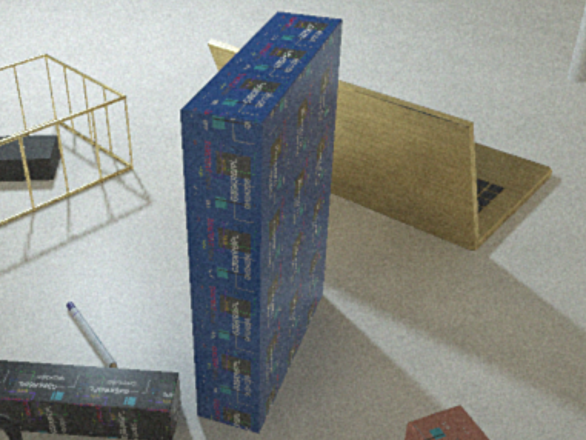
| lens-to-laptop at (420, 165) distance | 79.8 cm |
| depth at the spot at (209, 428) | 64.4 cm |
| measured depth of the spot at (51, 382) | 62.7 cm |
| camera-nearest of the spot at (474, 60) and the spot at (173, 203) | the spot at (173, 203) |
